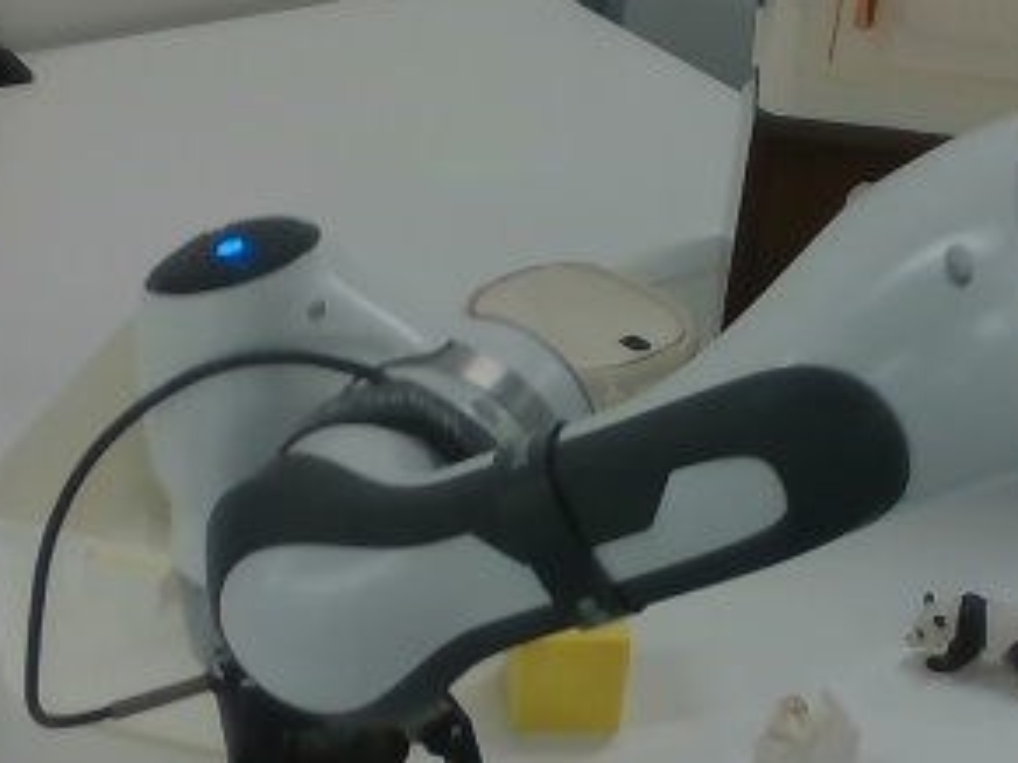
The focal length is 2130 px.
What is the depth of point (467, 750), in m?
0.952
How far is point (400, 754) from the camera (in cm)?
93.8
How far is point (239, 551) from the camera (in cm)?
70.9
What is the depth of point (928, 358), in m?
0.629
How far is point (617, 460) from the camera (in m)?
0.652
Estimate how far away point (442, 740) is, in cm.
95.2
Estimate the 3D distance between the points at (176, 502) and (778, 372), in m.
0.296
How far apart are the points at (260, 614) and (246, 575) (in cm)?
1.4
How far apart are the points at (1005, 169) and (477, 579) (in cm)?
20.7
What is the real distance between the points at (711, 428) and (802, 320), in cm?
4.2
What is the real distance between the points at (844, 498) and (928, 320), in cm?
5.9
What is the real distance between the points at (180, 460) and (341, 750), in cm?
15.4
